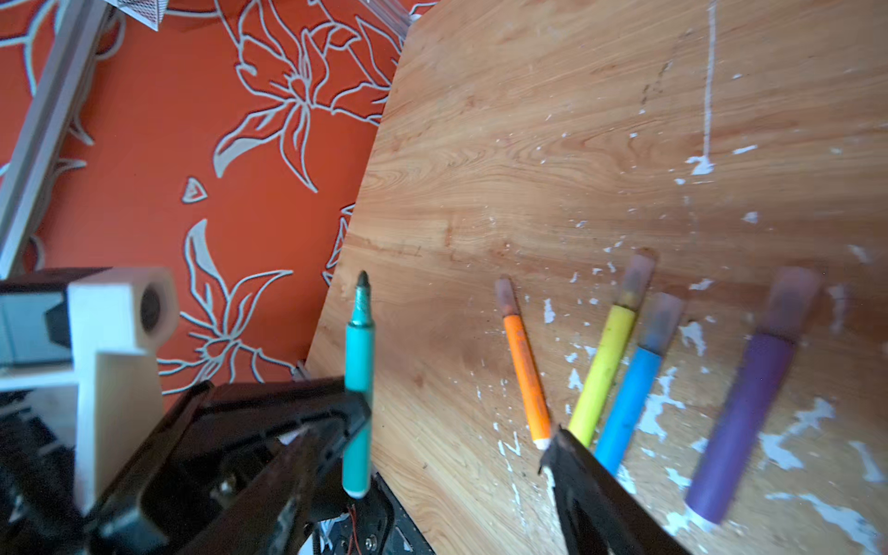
Horizontal side of the orange pen at [525, 368] where the fingertips appear: left
If the robot picked up the green pen at [362, 328], it would carry it to the blue pen at [624, 417] by moving it to the right in the frame.
The blue pen at [624, 417] is the target; the vertical direction the translucent pen cap at [639, 270] needs to travel in the image is down.
To avoid the translucent pen cap at [639, 270], the gripper should sidestep left.
From the camera's view, the hand is located, with respect to the purple pen at [769, 351], on the left.
The vertical direction in the picture that takes the blue pen at [624, 417] to the green pen at [362, 328] is up.
